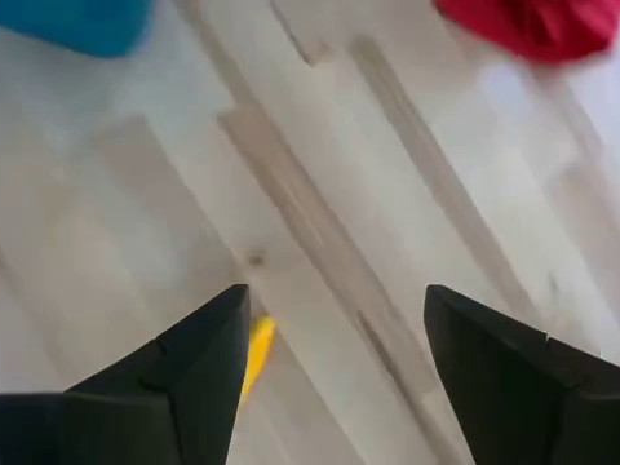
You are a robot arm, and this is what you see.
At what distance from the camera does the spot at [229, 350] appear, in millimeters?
84 mm
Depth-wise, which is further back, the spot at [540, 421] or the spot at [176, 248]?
the spot at [176, 248]
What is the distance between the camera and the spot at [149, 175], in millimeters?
206 mm
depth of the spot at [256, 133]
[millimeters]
219 mm
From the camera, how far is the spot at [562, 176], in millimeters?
255 mm
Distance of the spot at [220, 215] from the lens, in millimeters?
212 mm
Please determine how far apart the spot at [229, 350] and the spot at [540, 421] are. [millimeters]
55 mm
